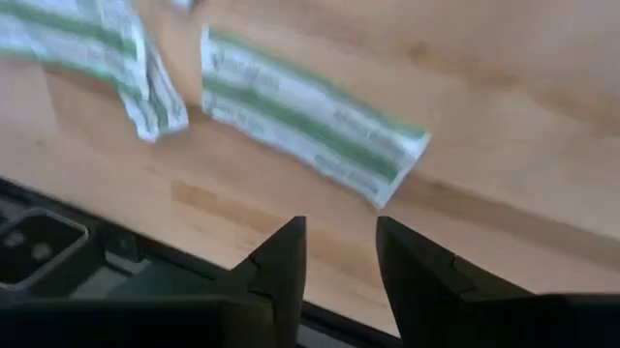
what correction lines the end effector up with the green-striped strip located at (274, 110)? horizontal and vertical To point right at the green-striped strip located at (274, 110), I need to shift 2.7 cm to the left and 3.6 cm up.
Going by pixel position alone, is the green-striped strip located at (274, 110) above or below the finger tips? The green-striped strip located at (274, 110) appears above the finger tips in the image.
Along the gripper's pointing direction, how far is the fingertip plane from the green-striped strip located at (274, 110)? Along where the gripper points, the separation between its tips and the green-striped strip located at (274, 110) is 2.8 cm.
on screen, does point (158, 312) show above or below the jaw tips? Point (158, 312) appears below the jaw tips in the photo.
